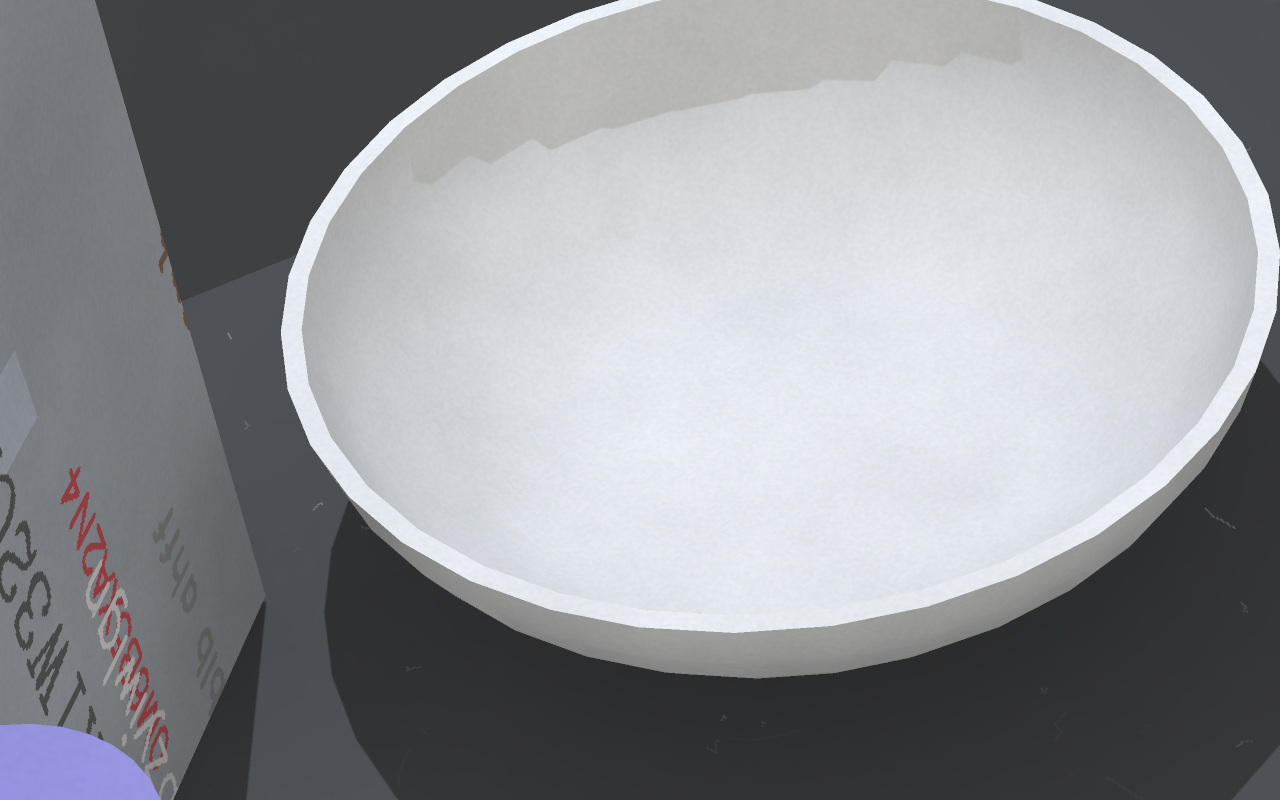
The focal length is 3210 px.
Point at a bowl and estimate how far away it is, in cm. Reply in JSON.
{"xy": [782, 324], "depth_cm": 49.6}
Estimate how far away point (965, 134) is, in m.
0.502
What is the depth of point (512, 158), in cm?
50.2
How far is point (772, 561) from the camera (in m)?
0.459
